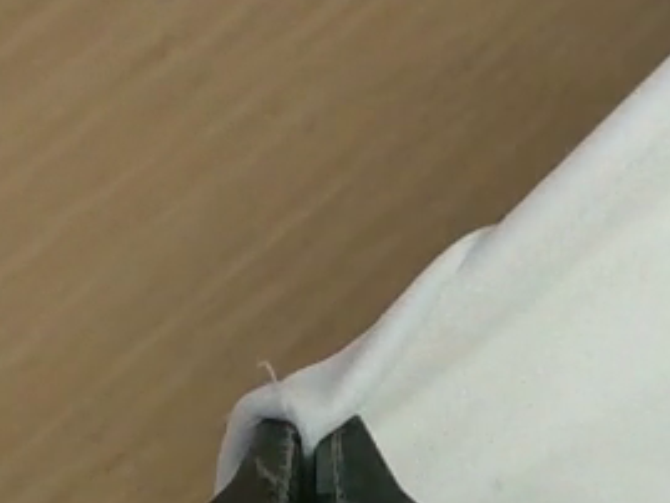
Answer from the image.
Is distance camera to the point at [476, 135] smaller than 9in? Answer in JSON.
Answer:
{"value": false}
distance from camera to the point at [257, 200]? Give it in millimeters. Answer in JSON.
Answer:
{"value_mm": 488}
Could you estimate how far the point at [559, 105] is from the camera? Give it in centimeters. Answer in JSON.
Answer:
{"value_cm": 51.2}
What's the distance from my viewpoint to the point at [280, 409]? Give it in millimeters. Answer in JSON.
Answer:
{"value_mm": 147}
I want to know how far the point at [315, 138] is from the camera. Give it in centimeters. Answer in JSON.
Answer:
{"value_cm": 50.0}
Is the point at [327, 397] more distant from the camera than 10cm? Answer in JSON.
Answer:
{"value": true}
